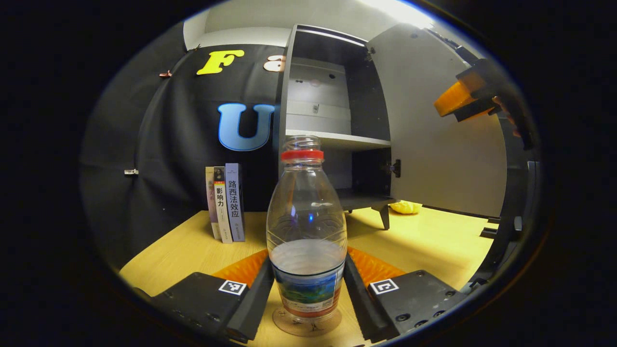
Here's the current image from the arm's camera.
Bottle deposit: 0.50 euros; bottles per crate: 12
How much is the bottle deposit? The bottle deposit is 0.50 euros.
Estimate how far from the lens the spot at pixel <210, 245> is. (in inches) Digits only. 13.8
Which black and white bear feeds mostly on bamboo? The giant panda
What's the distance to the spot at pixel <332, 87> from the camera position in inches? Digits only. 26.4
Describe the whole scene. A clear plastic bottle stands between the two jaws of a gripper on a pale yellow wooden surface. Behind it are a few upright books, a grey cabinet with its door open, and a black cloth with colourful letters on it. A small yellow object sits on the surface near the cabinet.
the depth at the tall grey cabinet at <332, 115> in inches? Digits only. 26.6
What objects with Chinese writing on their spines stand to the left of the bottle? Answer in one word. Books
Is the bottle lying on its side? No, the bottle is standing upright.
